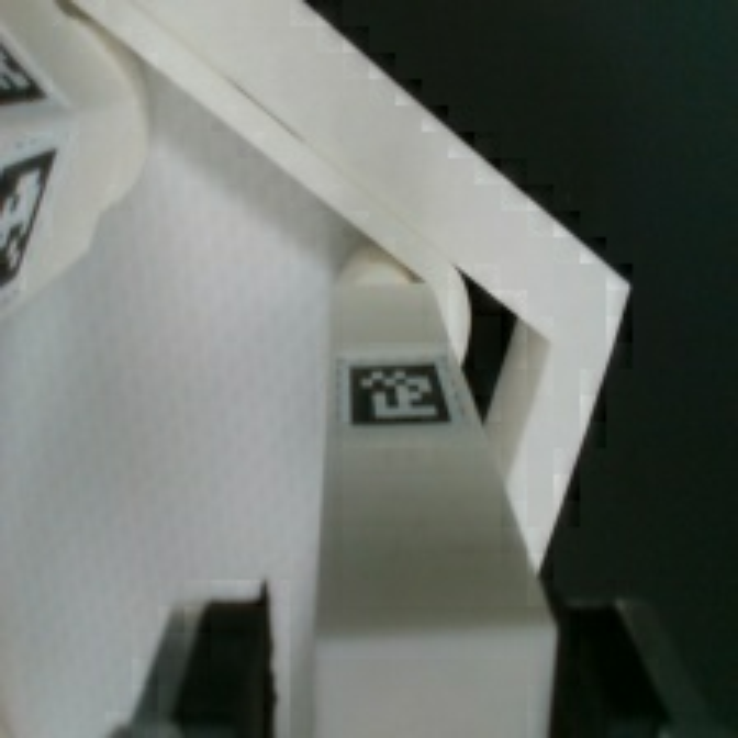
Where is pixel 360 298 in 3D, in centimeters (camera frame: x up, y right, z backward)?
(1.1, -0.4, -15.3)

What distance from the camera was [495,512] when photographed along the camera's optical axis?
0.08 m

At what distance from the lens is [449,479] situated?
3.56 inches

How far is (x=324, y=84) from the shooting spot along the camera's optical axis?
15.4cm

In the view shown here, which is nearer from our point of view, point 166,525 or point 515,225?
point 515,225

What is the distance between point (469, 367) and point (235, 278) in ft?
0.29

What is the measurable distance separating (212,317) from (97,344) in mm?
42

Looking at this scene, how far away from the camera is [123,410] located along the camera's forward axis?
0.19m

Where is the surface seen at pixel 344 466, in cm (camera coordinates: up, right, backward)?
(-1.0, -0.5, -9.2)

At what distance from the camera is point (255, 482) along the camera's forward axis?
0.665 ft

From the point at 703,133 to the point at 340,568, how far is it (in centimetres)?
18.6

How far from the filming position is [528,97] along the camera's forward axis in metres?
0.19

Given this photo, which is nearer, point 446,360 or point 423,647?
point 423,647

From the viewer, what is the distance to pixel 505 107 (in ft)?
0.61

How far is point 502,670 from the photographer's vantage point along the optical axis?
69 millimetres

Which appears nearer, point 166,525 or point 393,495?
point 393,495

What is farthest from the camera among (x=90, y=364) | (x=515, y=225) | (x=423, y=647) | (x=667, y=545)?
(x=667, y=545)

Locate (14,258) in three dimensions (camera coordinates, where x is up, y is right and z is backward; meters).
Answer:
(0.012, -0.075, -0.109)

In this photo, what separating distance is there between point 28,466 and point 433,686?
0.19 metres

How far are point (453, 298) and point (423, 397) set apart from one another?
0.07 m

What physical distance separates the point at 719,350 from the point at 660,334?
26 mm

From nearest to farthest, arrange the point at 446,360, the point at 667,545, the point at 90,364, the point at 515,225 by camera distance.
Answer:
the point at 446,360 < the point at 515,225 < the point at 90,364 < the point at 667,545

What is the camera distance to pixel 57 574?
0.20m
